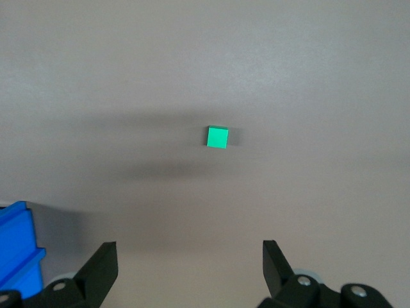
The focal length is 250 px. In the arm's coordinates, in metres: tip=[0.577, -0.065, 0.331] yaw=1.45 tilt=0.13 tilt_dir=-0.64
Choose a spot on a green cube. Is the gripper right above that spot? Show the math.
Green cube: pixel (218, 136)
Spot straight below the gripper: (210, 146)
Offset right in the picture ≈ 0.015 m
Offset up in the picture ≈ 0.023 m
Picture right, in the arm's axes = (cos(yaw), sin(yaw)) = (cos(1.45), sin(1.45)) = (0.121, 0.993)
Picture up, in the arm's axes = (-sin(yaw), cos(yaw)) = (-0.993, 0.121)
Move = offset right × picture right + offset up × picture up = 0.015 × (0.121, 0.993) + 0.023 × (-0.993, 0.121) = (-0.021, 0.018) m
Target = tip + move = (0.577, -0.065) + (-0.021, 0.018) = (0.556, -0.047) m
Length of the move = √((-0.021)² + 0.018²) = 0.028 m
Lined up (within 0.02 m)? 0.028 ≥ 0.02, so no
